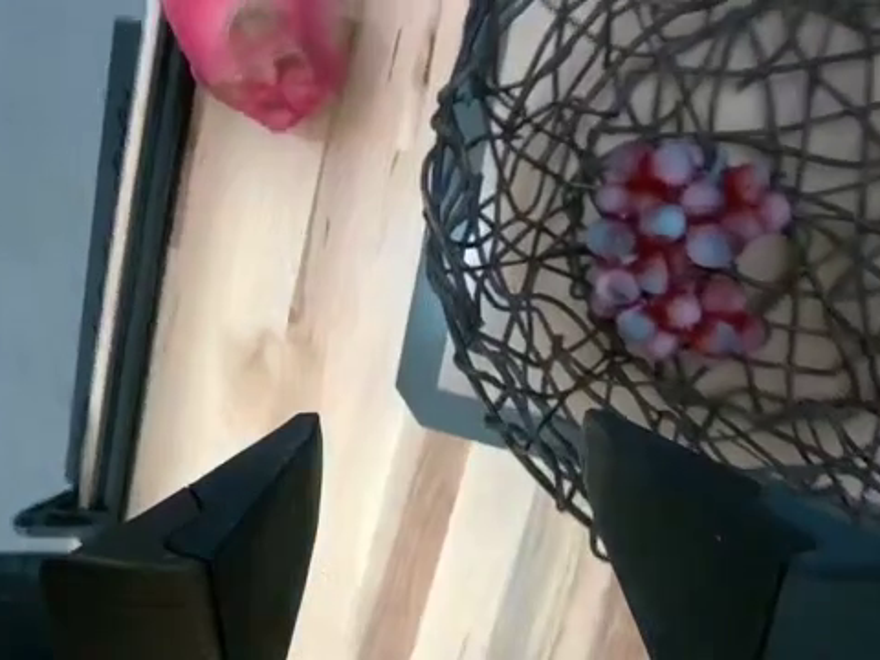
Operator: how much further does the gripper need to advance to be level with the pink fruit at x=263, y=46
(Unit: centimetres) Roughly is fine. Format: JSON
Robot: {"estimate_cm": 22}
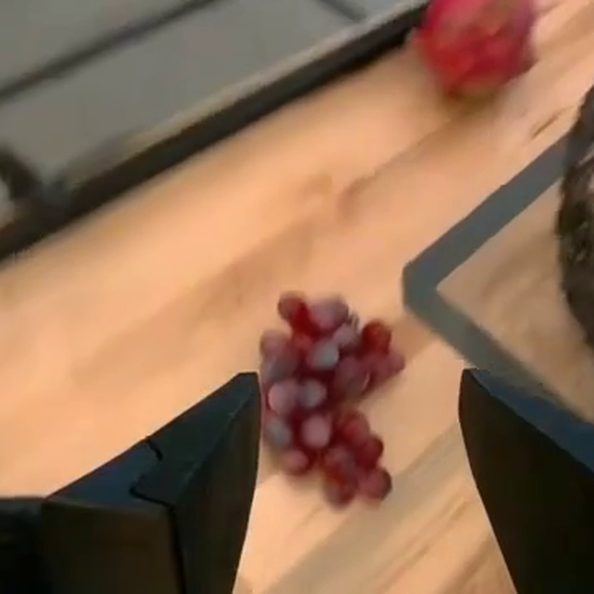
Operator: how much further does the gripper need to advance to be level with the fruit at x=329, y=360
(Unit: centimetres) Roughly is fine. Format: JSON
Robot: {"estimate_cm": 18}
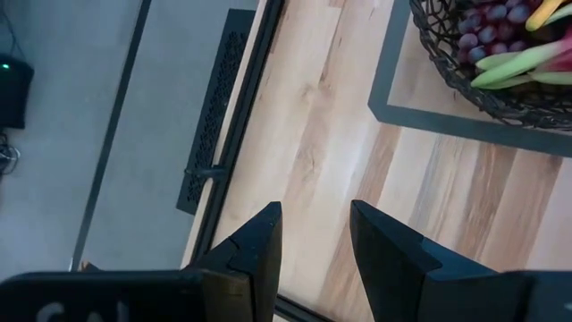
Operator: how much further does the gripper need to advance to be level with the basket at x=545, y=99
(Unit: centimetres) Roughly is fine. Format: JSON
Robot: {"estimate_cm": 23}
